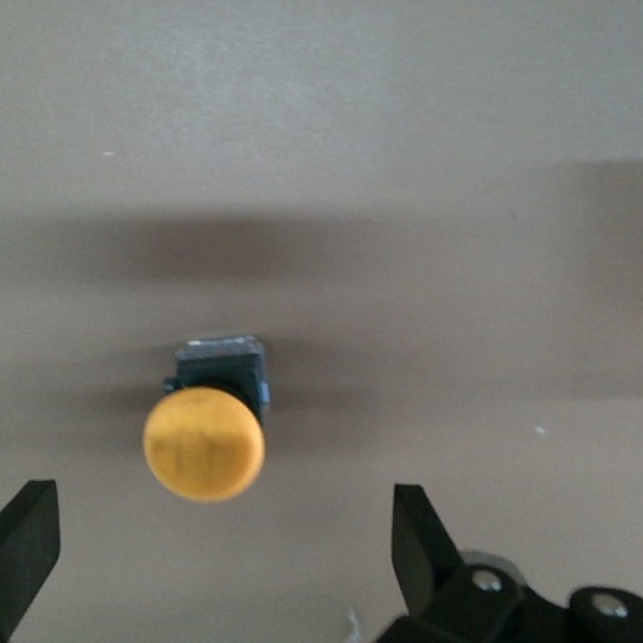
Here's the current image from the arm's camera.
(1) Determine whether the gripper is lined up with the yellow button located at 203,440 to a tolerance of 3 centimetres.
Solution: yes
